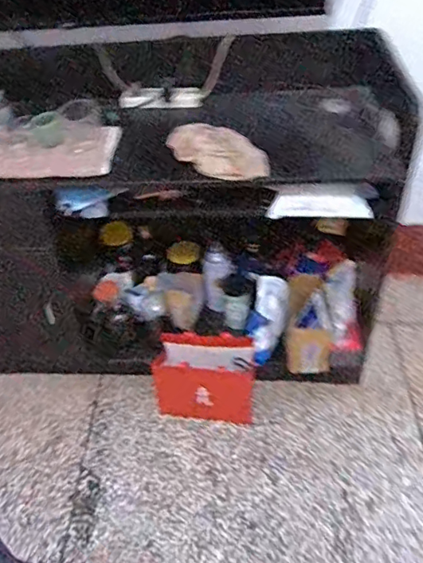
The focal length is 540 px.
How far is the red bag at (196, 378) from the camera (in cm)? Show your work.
Opposite edges: (151, 377), (254, 377)
Actual span ≈ 28.7 cm
Span in pixels = 254 - 151 = 103 px
Distance = focal length · actual span / span in pixels = 540 · 28.7 / 103 = 150.5 cm
